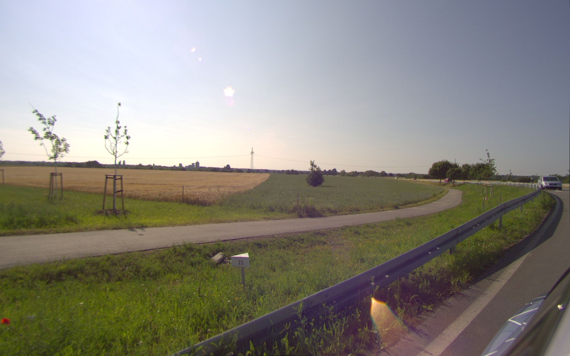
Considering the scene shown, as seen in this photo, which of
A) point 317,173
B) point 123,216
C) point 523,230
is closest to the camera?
point 523,230

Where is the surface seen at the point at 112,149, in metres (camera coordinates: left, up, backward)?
(7.98, 1.12, -13.91)

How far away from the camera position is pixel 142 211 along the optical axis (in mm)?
14255

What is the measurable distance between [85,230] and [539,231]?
13169 mm

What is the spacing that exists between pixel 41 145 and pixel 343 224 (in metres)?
20.5

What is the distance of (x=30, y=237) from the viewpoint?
25.9 feet

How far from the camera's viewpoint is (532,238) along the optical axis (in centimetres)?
711

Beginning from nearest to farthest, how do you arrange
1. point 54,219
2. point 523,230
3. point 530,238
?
point 530,238 < point 523,230 < point 54,219

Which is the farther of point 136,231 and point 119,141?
point 119,141

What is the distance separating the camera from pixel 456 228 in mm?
8059

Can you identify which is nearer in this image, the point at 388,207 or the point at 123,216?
the point at 123,216

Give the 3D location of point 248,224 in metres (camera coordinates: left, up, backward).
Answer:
(1.31, -1.94, -11.87)

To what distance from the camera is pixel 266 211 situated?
655 inches

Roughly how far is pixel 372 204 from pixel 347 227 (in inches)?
536

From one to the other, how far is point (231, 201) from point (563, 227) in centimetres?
1650

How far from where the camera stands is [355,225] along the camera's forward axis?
12602mm

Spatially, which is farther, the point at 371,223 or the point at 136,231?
the point at 371,223

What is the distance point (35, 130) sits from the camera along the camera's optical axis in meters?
19.7

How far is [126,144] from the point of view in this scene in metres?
14.0

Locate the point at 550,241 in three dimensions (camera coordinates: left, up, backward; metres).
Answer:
(-6.23, -1.48, -6.81)

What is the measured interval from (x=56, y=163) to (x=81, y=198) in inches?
111

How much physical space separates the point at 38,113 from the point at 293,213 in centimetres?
1815

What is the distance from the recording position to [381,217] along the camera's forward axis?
17289 millimetres
